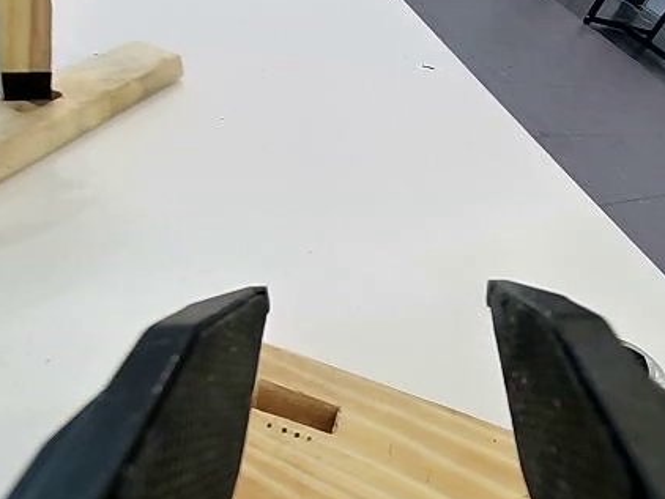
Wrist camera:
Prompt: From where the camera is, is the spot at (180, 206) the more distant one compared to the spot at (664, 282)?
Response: No

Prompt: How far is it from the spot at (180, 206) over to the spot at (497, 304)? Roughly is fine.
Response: ~8 inches

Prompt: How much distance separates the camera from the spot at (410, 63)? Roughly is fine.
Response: ~19 inches

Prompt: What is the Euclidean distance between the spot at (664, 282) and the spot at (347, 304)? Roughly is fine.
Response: ~10 inches

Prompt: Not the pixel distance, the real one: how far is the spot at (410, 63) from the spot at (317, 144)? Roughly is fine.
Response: ~8 inches

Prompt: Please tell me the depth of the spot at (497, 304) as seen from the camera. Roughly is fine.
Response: ~4 inches

